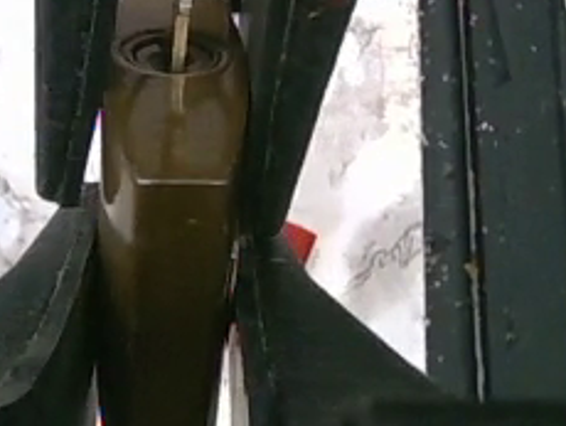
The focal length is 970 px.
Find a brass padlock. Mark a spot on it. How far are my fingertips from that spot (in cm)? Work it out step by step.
Where the fingertips would meet: pixel (174, 224), depth ≈ 14.9 cm
Brass padlock: pixel (173, 129), depth ≈ 10.2 cm
Forward = object depth - fingertip depth = 10.2 - 14.9 = -4.7 cm
Right of the fingertips ≈ 0.2 cm
Down from the fingertips ≈ -1.6 cm
Distance = √(forward² + right² + down²) = √((-4.7)² + 0.2² + (-1.6)²) = 5.0 cm
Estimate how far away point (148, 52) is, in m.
0.11
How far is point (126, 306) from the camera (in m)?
0.11
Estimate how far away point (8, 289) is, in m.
0.10
